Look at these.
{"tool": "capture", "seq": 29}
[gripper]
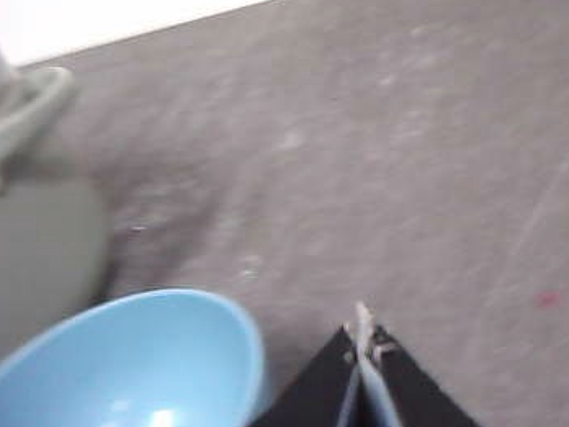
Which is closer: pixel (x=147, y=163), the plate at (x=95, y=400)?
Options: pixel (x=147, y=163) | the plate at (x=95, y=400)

the plate at (x=95, y=400)

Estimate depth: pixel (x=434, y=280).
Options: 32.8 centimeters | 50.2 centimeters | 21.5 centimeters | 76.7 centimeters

32.8 centimeters

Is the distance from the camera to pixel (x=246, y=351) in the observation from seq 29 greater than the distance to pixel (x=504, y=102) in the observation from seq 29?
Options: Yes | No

No

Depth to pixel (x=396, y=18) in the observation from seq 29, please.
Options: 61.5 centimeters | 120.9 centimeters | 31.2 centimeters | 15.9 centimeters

61.5 centimeters

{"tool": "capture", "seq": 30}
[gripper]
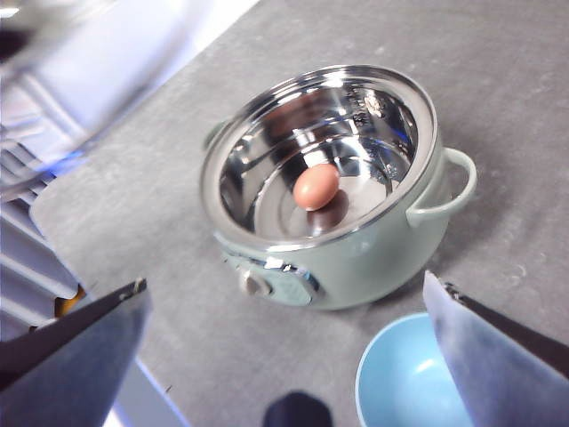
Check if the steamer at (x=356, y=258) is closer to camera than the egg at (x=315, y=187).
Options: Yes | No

Yes

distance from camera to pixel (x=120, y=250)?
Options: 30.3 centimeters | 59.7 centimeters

59.7 centimeters

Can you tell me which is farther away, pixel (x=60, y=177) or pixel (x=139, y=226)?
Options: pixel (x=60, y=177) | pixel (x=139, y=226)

pixel (x=60, y=177)

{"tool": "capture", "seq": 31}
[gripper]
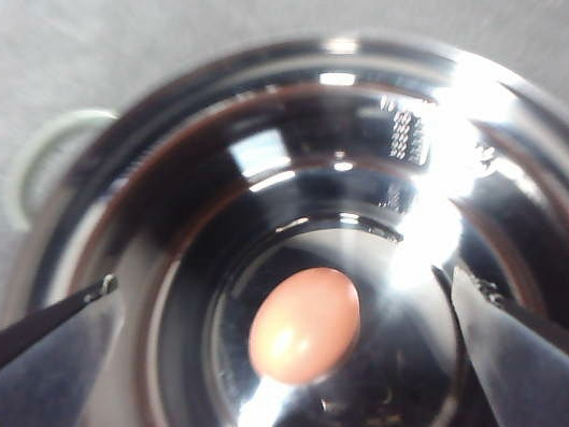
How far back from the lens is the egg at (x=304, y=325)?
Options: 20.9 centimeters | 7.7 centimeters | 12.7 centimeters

20.9 centimeters

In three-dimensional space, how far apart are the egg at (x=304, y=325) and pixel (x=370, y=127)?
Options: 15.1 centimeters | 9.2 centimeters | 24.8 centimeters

9.2 centimeters

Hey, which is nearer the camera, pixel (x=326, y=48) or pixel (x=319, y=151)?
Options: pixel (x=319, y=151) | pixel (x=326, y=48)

pixel (x=326, y=48)

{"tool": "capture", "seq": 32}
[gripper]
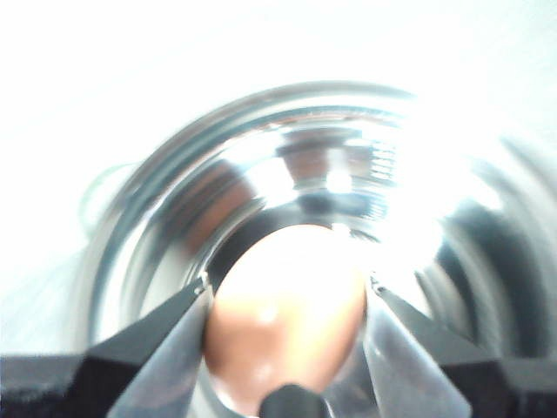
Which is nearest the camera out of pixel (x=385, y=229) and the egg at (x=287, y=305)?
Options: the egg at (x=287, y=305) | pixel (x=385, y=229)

the egg at (x=287, y=305)

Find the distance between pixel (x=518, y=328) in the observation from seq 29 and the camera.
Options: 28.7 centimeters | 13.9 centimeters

28.7 centimeters

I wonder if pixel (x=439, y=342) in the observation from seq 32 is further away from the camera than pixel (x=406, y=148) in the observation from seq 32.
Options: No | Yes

No

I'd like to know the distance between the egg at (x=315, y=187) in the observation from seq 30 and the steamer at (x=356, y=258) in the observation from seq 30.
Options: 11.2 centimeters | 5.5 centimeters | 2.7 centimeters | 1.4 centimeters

11.2 centimeters

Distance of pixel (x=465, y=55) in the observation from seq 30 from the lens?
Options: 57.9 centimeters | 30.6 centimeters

57.9 centimeters

